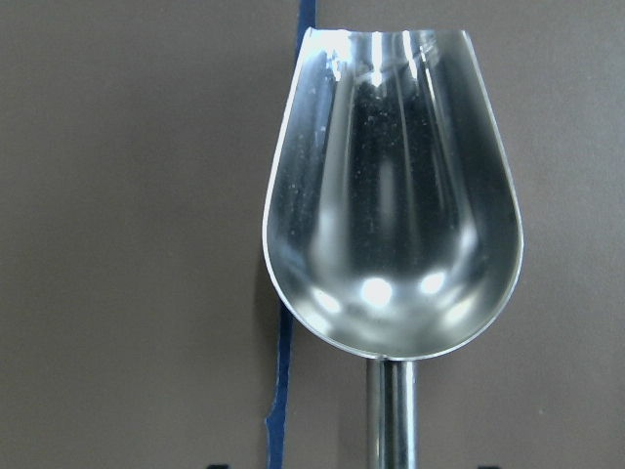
In the real scene, point (92, 247) and point (48, 447) are separated by 9.7 centimetres, point to point.
The direct distance between point (601, 66) and point (432, 304) works out to 14.4 centimetres.
From the viewpoint of this photo, point (581, 171) is 21.5 centimetres away.
